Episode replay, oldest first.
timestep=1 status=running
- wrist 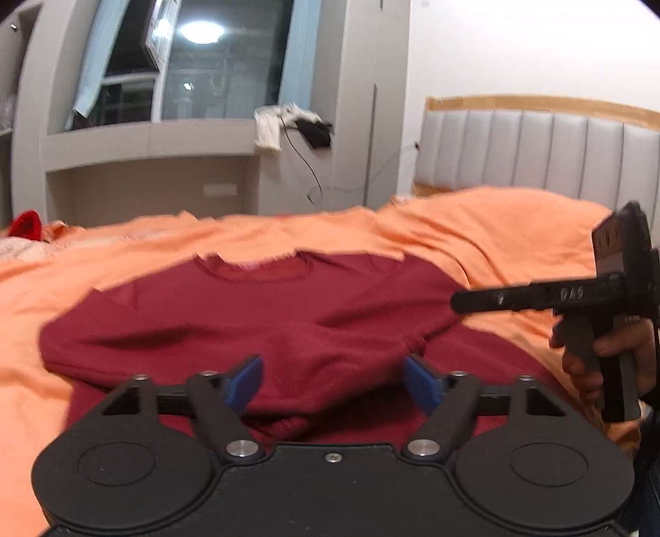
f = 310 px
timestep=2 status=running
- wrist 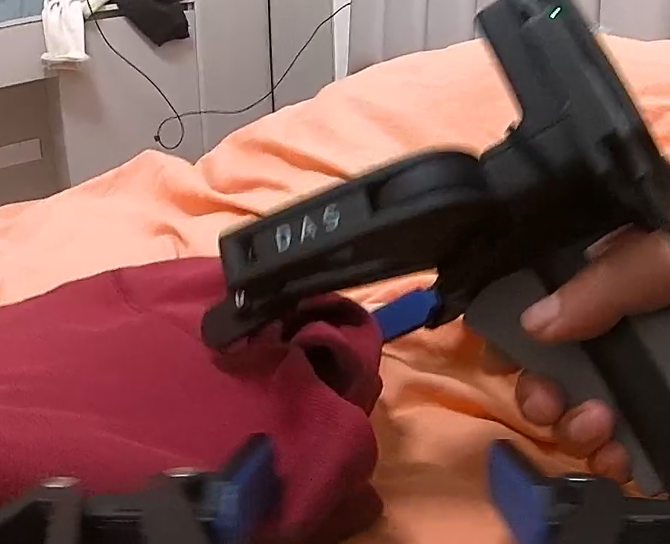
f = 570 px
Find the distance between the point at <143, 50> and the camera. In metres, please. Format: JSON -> {"answer_m": 1.63}
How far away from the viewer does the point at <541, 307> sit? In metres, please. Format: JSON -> {"answer_m": 0.16}
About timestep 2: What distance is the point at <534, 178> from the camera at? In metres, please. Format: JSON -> {"answer_m": 0.15}
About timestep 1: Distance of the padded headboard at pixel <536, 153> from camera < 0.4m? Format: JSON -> {"answer": false}
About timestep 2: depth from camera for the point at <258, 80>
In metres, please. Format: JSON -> {"answer_m": 1.88}
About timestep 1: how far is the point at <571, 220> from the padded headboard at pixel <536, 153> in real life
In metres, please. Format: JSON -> {"answer_m": 0.62}
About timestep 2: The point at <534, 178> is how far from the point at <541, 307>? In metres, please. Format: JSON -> {"answer_m": 0.04}
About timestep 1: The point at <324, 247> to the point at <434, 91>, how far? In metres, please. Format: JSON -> {"answer_m": 1.70}
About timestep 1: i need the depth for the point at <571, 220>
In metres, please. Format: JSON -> {"answer_m": 0.54}
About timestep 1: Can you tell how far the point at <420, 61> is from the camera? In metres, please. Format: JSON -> {"answer_m": 1.66}
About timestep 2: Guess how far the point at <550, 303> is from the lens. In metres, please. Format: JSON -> {"answer_m": 0.15}
